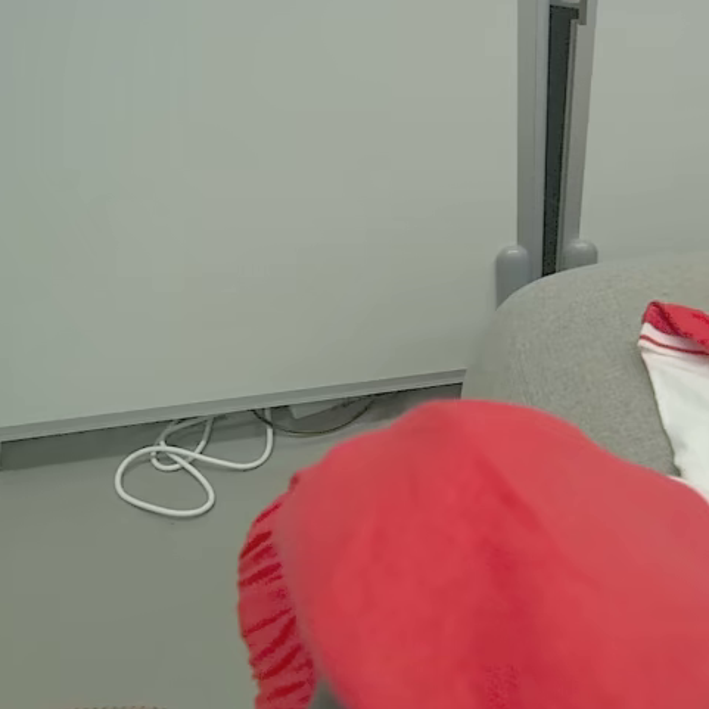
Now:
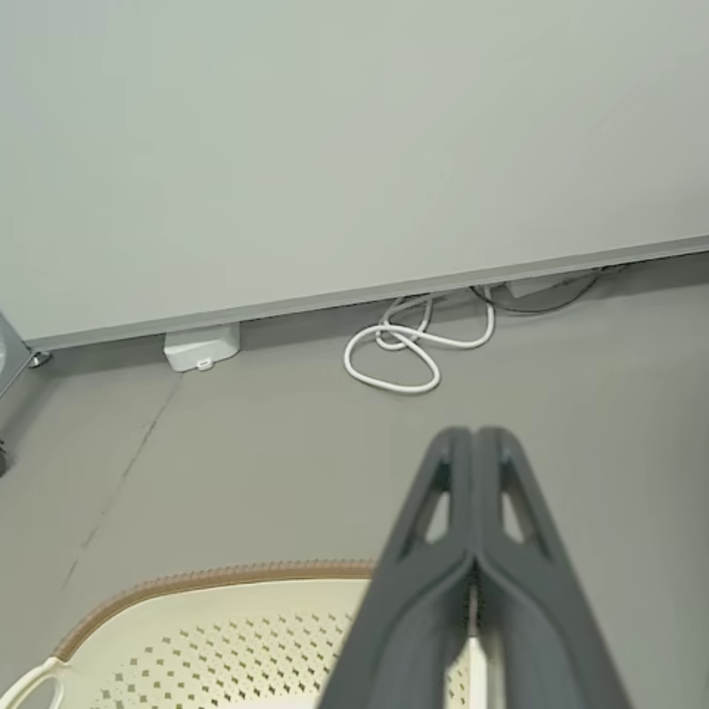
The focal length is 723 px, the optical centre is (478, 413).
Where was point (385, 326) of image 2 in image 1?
[161, 447]
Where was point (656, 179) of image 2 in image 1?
[419, 320]
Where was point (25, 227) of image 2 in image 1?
out of view
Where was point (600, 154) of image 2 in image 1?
[367, 297]
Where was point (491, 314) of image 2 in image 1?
[270, 435]
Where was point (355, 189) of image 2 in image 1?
[129, 318]
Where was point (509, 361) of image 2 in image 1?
[285, 483]
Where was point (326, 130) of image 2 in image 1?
[98, 263]
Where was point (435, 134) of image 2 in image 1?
[210, 273]
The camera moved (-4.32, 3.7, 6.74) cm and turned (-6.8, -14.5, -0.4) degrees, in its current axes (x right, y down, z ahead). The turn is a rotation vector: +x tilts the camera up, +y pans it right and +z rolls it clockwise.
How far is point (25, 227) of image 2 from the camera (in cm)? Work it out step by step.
Same point in image 1: out of view, so can't triangulate
Depth by eye ≈ 81.8 cm
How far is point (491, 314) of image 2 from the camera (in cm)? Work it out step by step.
Same point in image 1: (270, 435)
Lens distortion: small
With the camera's turn undone = (270, 435) rotated by (6.8, 14.5, 0.4) degrees = (458, 349)
Shift in y = 349 − 314 = 35 px
Pixels from centre = 349 − 413 = -64 px
Depth = (focal length × move down − pixels from centre × move ahead) / shift = (723 × 3.7 − (-64) × 6.74) / 35 = (2675.1 − (-431.36)) / 35 = 3106.46 / 35 = 88.8 cm
